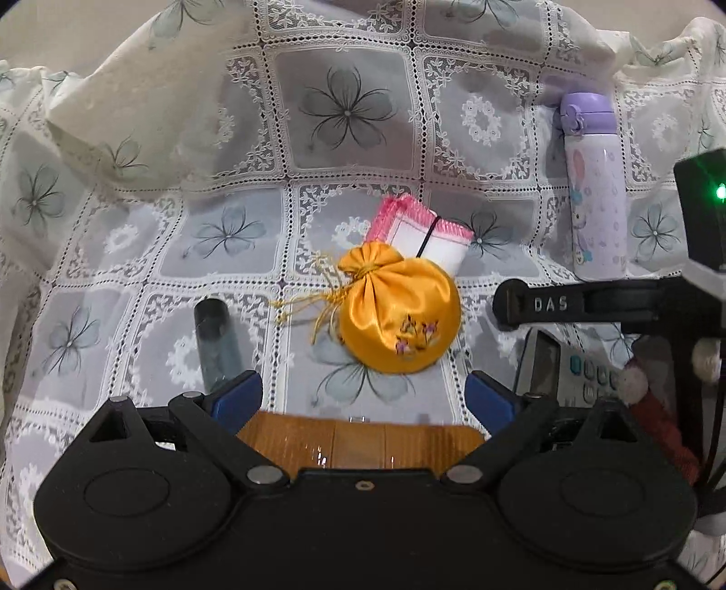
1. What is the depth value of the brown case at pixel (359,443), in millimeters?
172
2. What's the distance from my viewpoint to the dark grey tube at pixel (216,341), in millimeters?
203
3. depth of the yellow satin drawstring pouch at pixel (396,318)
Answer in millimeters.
206
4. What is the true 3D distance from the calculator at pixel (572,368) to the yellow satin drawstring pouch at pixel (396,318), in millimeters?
143
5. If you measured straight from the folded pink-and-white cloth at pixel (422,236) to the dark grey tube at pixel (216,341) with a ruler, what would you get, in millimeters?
165
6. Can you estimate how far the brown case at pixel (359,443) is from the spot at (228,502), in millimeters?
132
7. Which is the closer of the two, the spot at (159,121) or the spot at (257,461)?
spot at (257,461)
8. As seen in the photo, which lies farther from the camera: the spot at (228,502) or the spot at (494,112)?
spot at (494,112)
